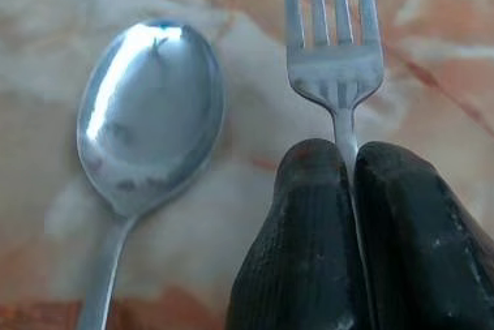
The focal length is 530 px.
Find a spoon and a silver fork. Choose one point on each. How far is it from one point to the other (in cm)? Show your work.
Spoon: pixel (151, 115), depth ≈ 13.0 cm
Silver fork: pixel (336, 76), depth ≈ 12.8 cm
Offset in the image plane ≈ 4.7 cm
Depth offset = 13.0 − 12.8 = 0.2 cm
Straight-line distance = √(offset in the image plane² + depth offset²) = √(4.7² + 0.2²) = 4.7 cm
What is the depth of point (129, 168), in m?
0.125
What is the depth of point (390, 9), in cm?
17.8
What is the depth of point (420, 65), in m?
0.160
